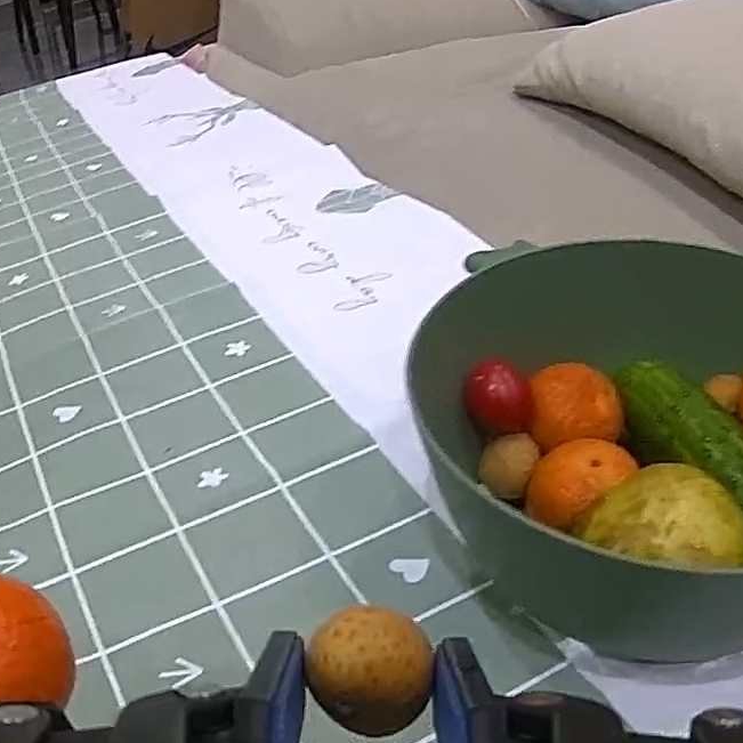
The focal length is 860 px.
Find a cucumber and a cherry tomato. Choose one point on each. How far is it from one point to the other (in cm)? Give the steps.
Cucumber: at (672, 420), depth ≈ 32.8 cm
Cherry tomato: at (495, 394), depth ≈ 33.5 cm
Offset in the image plane ≈ 7.2 cm
Depth offset = 33.5 - 32.8 = 0.7 cm
Distance = sqrt(offset in the image plane^2 + depth offset^2) = sqrt(7.2^2 + 0.7^2) = 7.2 cm
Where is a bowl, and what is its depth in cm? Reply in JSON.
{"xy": [704, 312], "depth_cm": 35.3}
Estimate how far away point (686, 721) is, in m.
0.266
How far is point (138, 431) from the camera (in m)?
0.412
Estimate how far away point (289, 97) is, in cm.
80.7
